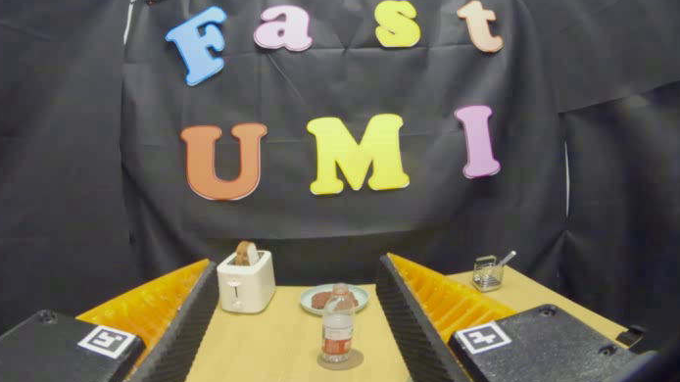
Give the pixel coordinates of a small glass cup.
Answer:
[487, 273]

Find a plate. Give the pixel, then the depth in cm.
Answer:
(362, 299), 93.6 cm

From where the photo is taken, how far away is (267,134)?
1085 millimetres

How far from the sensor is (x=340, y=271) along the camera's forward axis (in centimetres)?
112.3

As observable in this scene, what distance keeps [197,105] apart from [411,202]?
896 millimetres

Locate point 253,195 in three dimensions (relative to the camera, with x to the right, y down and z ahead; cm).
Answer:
(-30.4, 2.3, 109.1)

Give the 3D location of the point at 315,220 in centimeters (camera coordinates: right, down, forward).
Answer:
(-8.2, 12.2, 111.0)

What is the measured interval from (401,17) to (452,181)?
2.555 feet

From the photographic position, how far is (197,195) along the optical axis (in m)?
1.08

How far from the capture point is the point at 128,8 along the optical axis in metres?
0.92

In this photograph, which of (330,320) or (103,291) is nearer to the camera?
(330,320)

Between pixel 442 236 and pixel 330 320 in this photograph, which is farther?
pixel 442 236

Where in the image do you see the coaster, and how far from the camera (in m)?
[342, 359], 0.615 m

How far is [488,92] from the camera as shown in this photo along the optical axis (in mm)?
1099

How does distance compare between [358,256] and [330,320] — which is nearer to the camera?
[330,320]

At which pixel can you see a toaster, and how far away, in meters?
(246, 281), 0.814 meters

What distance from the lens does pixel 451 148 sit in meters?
1.11

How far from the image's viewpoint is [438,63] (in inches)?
43.34

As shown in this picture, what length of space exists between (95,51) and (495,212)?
67.34 inches

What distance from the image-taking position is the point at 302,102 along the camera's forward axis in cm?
108.9

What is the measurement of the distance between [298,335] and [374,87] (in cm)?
96.9
